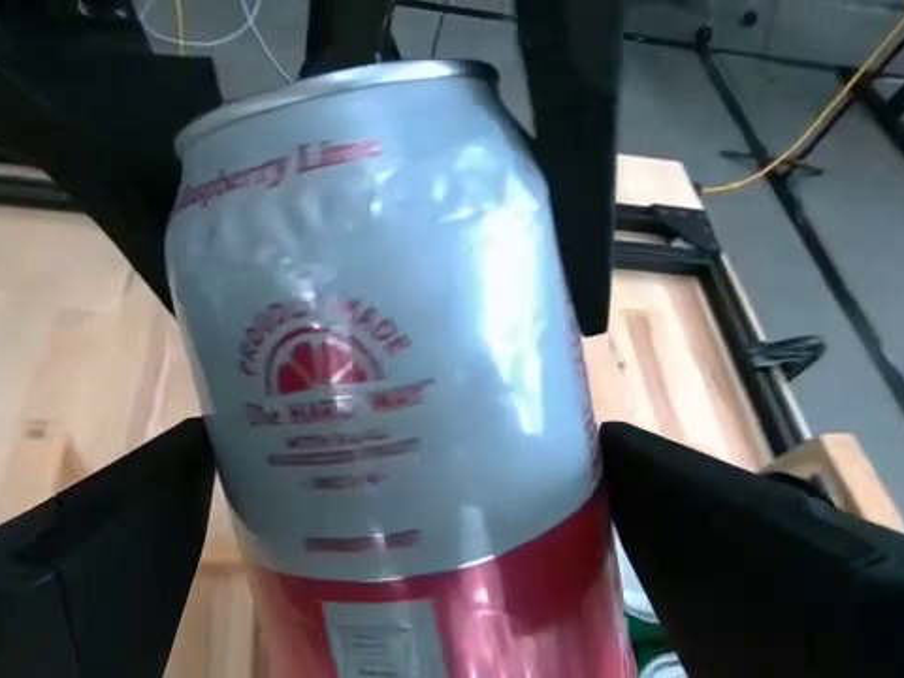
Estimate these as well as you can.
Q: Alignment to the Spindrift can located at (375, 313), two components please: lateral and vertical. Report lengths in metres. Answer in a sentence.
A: Depth aside, aligning with the Spindrift can located at (375, 313) needs a move of 0.009 m left and 0.032 m up.
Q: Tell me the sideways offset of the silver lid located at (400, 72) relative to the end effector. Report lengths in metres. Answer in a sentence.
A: The horizontal offset in the image from the tool tip to the silver lid located at (400, 72) is 0.006 m left.
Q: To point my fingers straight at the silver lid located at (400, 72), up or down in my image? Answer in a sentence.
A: Judging by the wrist camera, the tool tip reaches alignment with the silver lid located at (400, 72) by moving up.
